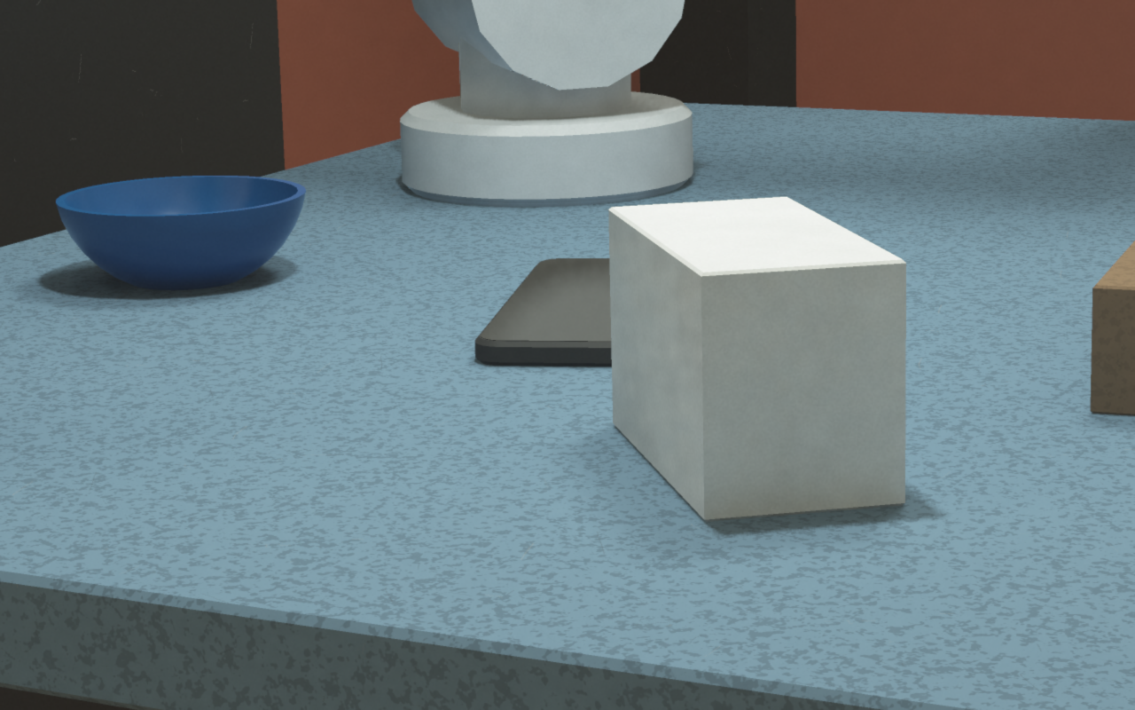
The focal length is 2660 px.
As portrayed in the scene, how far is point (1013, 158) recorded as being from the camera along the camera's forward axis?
124.1cm

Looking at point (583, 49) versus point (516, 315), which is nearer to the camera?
point (516, 315)

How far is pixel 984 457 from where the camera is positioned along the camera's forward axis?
2.370 ft

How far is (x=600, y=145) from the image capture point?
113.5 cm

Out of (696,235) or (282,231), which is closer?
(696,235)

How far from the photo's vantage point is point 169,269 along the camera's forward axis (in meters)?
0.96

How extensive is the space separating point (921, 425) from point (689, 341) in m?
0.12

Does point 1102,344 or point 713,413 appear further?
point 1102,344

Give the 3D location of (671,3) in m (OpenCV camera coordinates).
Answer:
(0.045, -0.151, 1.143)

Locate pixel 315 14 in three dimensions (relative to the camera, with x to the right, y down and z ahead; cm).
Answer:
(-33.6, -45.3, 354.0)

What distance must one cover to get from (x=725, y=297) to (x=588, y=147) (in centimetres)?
48.4

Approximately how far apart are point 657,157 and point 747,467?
0.50m

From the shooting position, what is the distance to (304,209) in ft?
3.76

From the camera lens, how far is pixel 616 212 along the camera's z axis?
0.74 m

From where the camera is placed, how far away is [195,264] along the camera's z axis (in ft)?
3.15

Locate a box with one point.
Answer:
(759,356)

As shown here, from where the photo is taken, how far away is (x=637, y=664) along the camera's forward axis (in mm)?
567

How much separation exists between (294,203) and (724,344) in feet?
1.16
